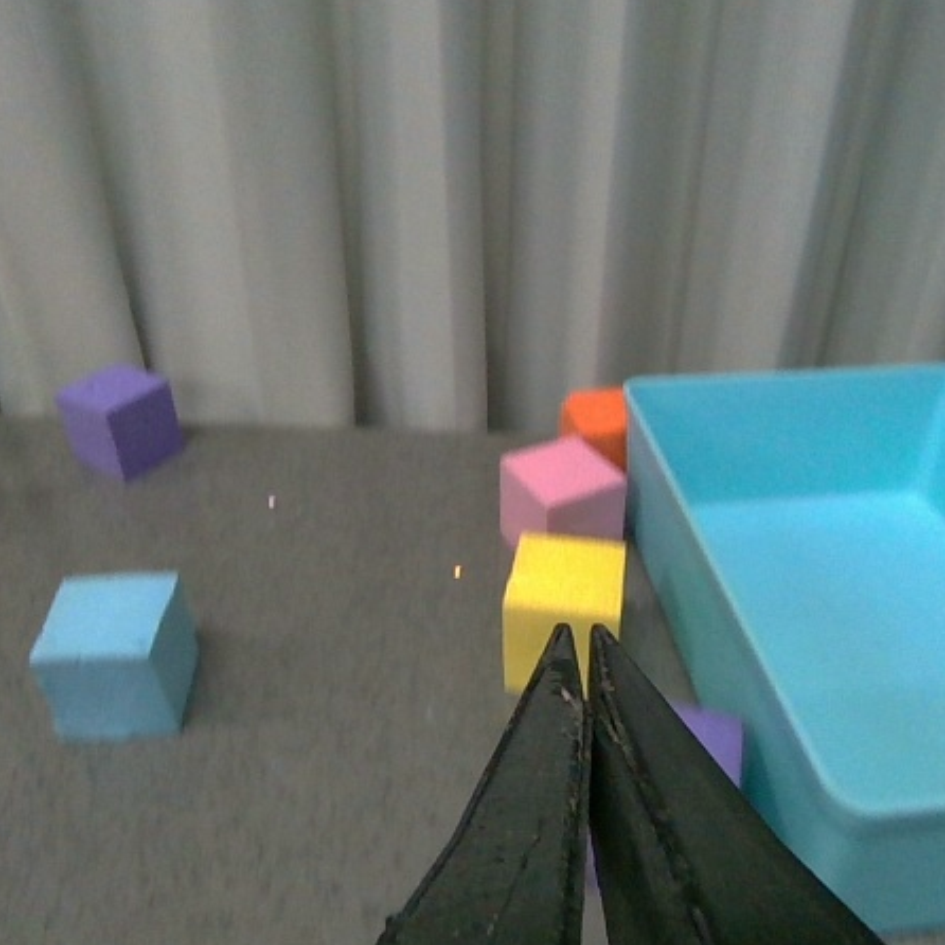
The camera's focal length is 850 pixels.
Input: To get the turquoise bin seen at column 903, row 579 to the horizontal middle of the wrist-camera image, which way does it need to be moved sideways?
Output: left
Input: Would a person carrying the turquoise bin seen at column 903, row 579 over to the blue block seen at column 113, row 657 have to move it toward the right or the left side of the photo?
Output: left
Input: From this view, does the blue block seen at column 113, row 657 appear wider than 4 centimetres?
Output: yes
